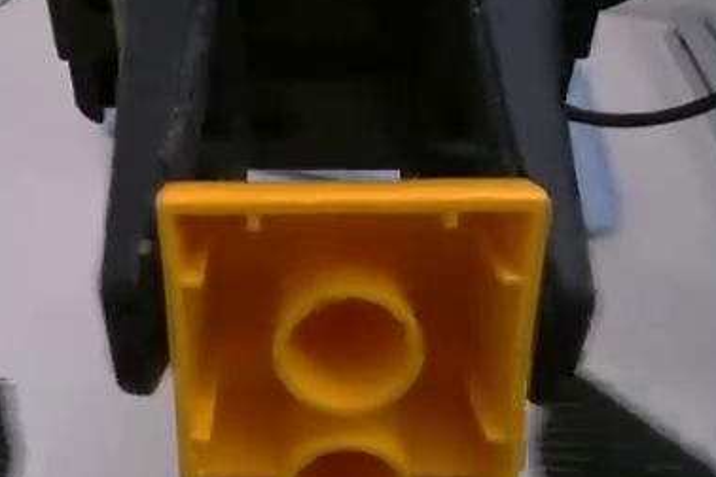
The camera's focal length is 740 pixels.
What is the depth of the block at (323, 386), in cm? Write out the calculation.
Actual size: about 3.1 cm
Edge pixels: (175, 386), (525, 386)
Apparent size = 525 - 175 = 350 px
Distance = focal length * actual size / apparent size = 740 * 3.1 / 350 = 6.6 cm
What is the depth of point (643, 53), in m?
0.772
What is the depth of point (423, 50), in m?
0.128
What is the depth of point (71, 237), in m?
0.453
